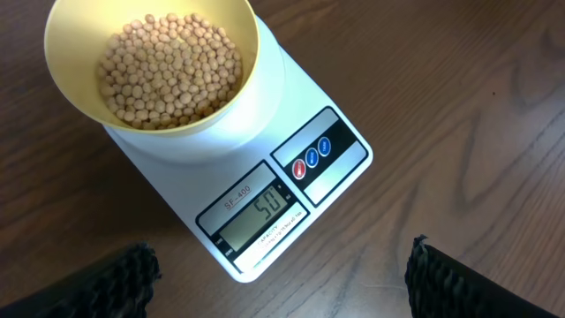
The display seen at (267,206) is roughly 1.8cm across.
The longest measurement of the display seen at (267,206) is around 5.1cm.
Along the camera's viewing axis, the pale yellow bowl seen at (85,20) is 17.0cm out.
